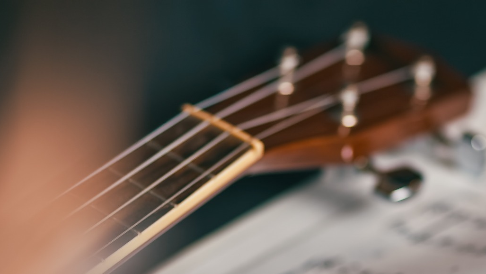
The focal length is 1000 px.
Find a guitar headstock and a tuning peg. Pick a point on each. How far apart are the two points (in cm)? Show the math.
Guitar headstock: at (342, 103), depth ≈ 47.9 cm
Tuning peg: at (393, 181), depth ≈ 47.5 cm
Offset in the image plane ≈ 4.5 cm
Depth offset = 47.9 − 47.5 = 0.4 cm
Distance = √(offset in the image plane² + depth offset²) = √(4.5² + 0.4²) = 4.5 cm
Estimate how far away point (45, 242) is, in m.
0.407
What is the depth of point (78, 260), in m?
0.399
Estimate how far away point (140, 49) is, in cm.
49.9
